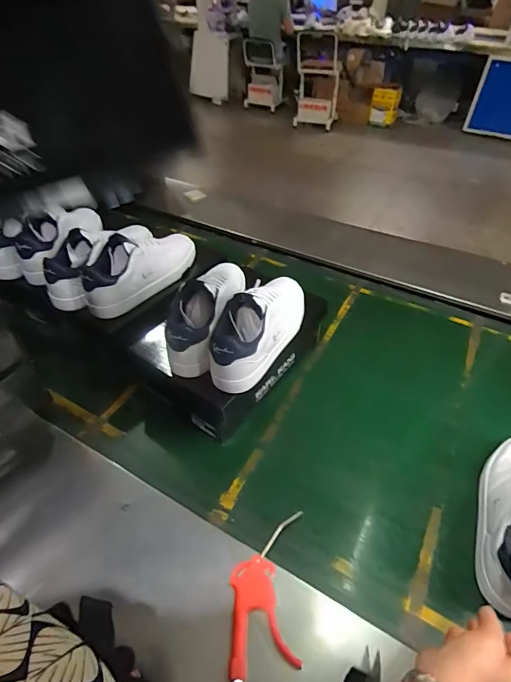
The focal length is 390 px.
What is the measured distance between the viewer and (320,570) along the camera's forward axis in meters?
0.554

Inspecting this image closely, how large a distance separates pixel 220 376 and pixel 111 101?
15.47 inches

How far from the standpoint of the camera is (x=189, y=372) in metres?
0.645

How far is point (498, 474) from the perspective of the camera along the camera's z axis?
0.624m

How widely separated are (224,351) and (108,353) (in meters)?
0.501

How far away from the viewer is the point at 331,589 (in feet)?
1.752

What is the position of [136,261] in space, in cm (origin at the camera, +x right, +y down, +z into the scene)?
(-23.0, -15.3, 75.2)

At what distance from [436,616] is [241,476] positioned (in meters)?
0.333

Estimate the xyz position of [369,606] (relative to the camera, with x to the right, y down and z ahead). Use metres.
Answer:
(0.153, 0.357, 0.522)

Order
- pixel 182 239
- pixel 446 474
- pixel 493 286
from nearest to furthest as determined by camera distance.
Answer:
1. pixel 446 474
2. pixel 182 239
3. pixel 493 286

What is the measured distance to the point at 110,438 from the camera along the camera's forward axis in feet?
2.359

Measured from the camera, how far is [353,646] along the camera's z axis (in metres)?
0.490

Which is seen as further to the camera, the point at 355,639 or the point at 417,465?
the point at 417,465

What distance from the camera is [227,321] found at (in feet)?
2.099

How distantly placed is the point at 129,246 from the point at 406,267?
2.592 feet

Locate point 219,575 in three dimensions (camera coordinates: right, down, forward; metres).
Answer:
(-0.049, 0.318, 0.528)

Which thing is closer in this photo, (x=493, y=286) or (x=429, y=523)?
(x=429, y=523)

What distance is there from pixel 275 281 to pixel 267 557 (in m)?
0.482

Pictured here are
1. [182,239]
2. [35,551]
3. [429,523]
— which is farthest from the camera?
[182,239]

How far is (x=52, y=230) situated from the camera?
84.0 cm

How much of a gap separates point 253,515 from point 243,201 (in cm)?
103.2

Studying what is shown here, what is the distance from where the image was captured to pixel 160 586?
520 mm

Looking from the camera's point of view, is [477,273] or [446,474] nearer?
[446,474]
